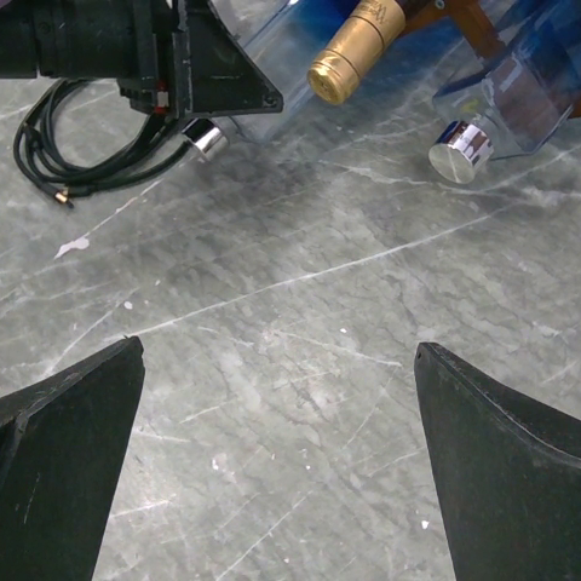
> Which side border of the image, left or right, has more space between it and the silver cap at (462, 148)?
Left
> If you read the photo like a line of Hebrew text, does the silver cap at (462, 148) come before or after the middle?
Before
